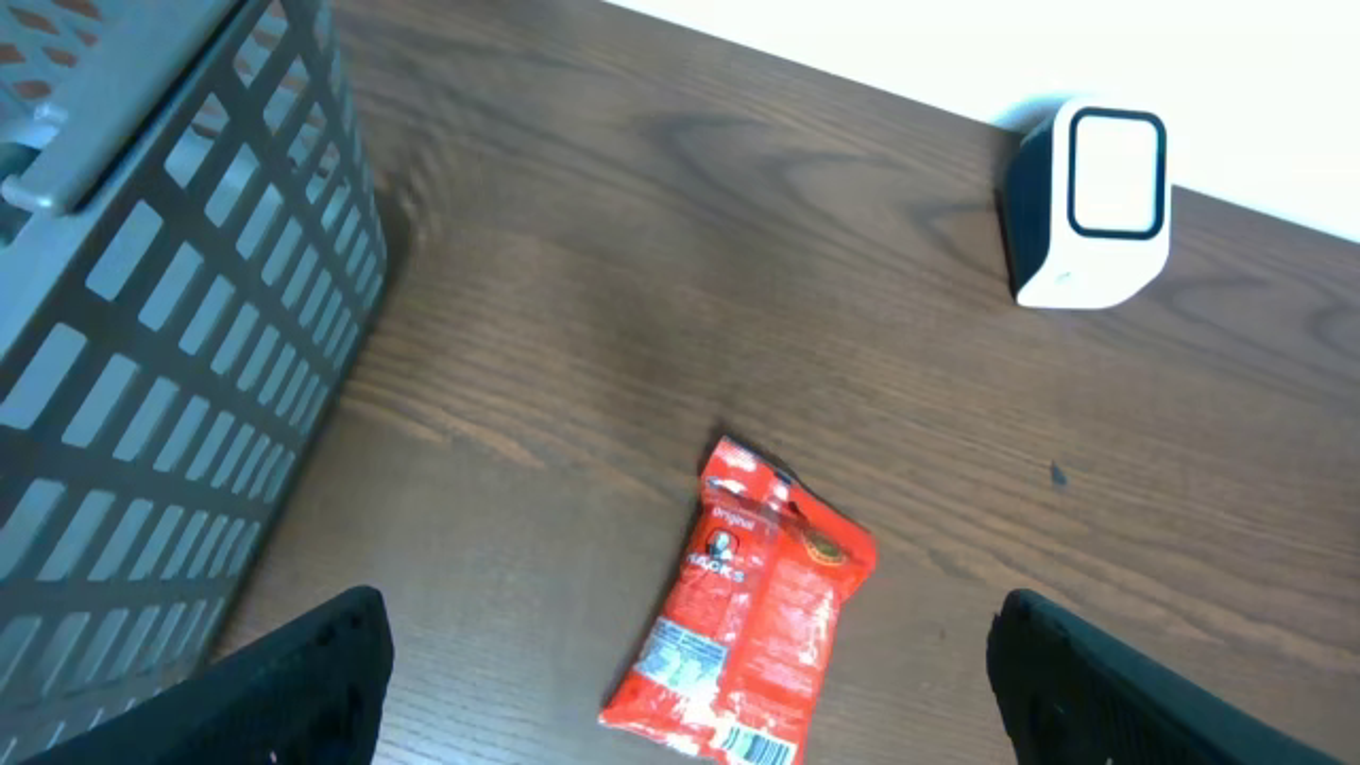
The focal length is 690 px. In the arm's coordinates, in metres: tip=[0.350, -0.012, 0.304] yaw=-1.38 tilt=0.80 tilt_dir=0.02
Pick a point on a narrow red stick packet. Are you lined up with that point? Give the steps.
Narrow red stick packet: at (719, 689)
Where the gripper would land if lowered vertically: (581, 619)
Offset right in the picture ~ 0.072 m
Offset up in the picture ~ -0.033 m
Picture right, in the arm's axes = (cos(yaw), sin(yaw)) = (cos(-1.38), sin(-1.38)) = (0.190, -0.982)
Picture up, in the arm's axes = (-sin(yaw), cos(yaw)) = (0.982, 0.190)
Move = offset right * picture right + offset up * picture up = 0.072 * (0.190, -0.982) + (-0.033) * (0.982, 0.190) = (-0.019, -0.077) m
New position = tip + move = (0.350, -0.012) + (-0.019, -0.077) = (0.331, -0.089) m
Length of the move = sqrt((-0.019)**2 + (-0.077)**2) = 0.079 m
Lined up (within 0.02 m)? 0.079 >= 0.02, so no
